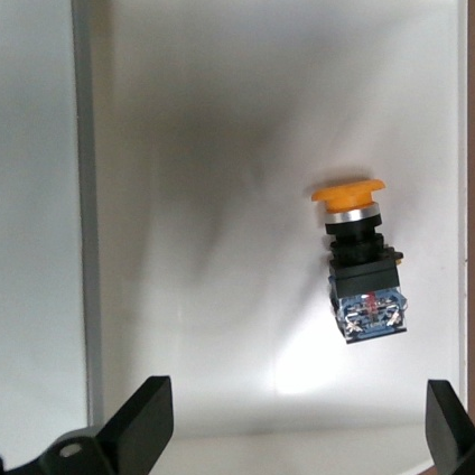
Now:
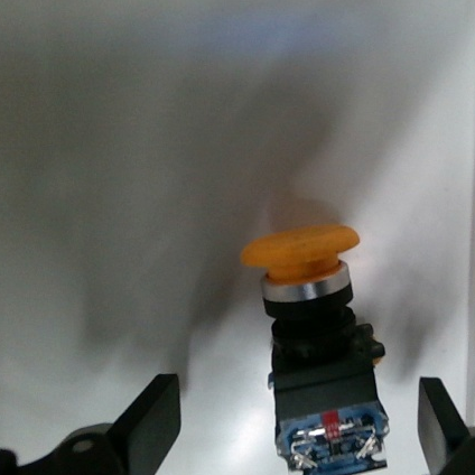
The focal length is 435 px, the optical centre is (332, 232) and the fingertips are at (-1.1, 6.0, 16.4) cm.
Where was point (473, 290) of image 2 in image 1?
[460, 224]
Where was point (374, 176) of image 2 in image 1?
[392, 150]
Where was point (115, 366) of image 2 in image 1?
[220, 263]
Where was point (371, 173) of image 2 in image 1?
[390, 148]
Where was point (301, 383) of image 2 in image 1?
[351, 274]
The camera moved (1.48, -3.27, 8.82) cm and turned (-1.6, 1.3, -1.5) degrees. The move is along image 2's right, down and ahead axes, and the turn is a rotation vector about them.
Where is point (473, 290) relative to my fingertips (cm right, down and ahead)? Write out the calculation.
In image 1: (460, 224)
Lens distortion: small
Corrected for the turn = (460, 224) rotated by (1.6, -1.3, 1.5) degrees = (450, 215)
Parallax in y = 215 - 290 = -75 px
Pixels from centre = 215 - 232 = -17 px
Depth = (focal length × move down - pixels from centre × move ahead) / parallax = (435 × (-3.27) - (-17) × 8.82) / (-75) = (-1422.45 - (-149.94)) / (-75) = -1272.51 / (-75) = 17.0 cm
Right of the camera = (x - centre x) × depth / focal length = (473 - 332) × 17.0 / 435 = 5.5 cm
Down from the camera = (y - centre y) × depth / focal length = (290 - 232) × 17.0 / 435 = 2.3 cm
From the fingertips = (right, down, depth) - fingertips = (5.5, 2.3, 17.0) - (-1.1, 6.0, 16.4) = (6.6, -3.7, 0.6) cm
Between the fingers? no
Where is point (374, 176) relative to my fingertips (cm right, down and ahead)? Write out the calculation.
In image 1: (392, 150)
Lens distortion: small
Corrected for the turn = (392, 150) rotated by (1.6, -1.3, 1.5) degrees = (385, 139)
Parallax in y = 139 - 176 = -37 px
Pixels from centre = 139 - 232 = -93 px
Depth = (focal length × move down - pixels from centre × move ahead) / parallax = (435 × (-3.27) - (-93) × 8.82) / (-37) = (-1422.45 - (-820.26)) / (-37) = -602.19 / (-37) = 16.3 cm
Right of the camera = (x - centre x) × depth / focal length = (374 - 332) × 16.3 / 435 = 1.6 cm
Down from the camera = (y - centre y) × depth / focal length = (176 - 232) × 16.3 / 435 = -2.1 cm
From the fingertips = (right, down, depth) - fingertips = (1.6, -2.1, 16.3) - (-1.1, 6.0, 16.4) = (2.7, -8.1, -0.1) cm
Between the fingers? no
